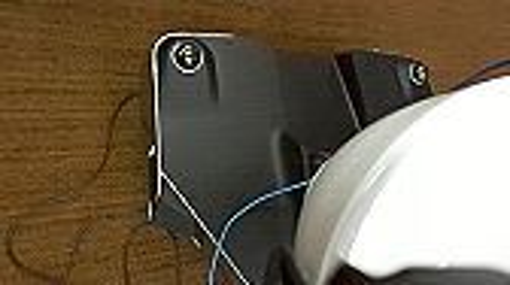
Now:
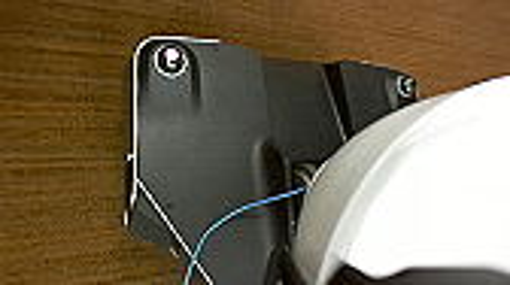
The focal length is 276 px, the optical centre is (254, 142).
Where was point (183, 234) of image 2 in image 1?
[207, 223]
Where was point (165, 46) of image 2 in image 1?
[183, 43]
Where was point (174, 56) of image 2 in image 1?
[191, 52]
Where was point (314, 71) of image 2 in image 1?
[326, 61]
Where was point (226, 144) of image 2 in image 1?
[244, 136]
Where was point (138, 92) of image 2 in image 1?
[158, 89]
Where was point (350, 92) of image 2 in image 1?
[363, 81]
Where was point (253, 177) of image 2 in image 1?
[271, 167]
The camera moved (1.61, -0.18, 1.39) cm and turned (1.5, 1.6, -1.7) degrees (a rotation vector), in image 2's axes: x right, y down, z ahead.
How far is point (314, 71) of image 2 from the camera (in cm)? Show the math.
In image 1: (326, 61)
Lens distortion: small
With the camera's turn undone = (326, 61) rotated by (-1.5, -1.6, 1.7) degrees = (320, 71)
Parallax in x = 320 − 314 = 6 px, too small to triangulate
Depth by eye ≈ 64.1 cm
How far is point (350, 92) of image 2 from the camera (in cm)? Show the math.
In image 1: (363, 81)
Lens distortion: small
With the camera's turn undone = (363, 81) rotated by (-1.5, -1.6, 1.7) degrees = (355, 92)
Parallax in x = 355 − 350 = 5 px, too small to triangulate
Depth by eye ≈ 60.0 cm
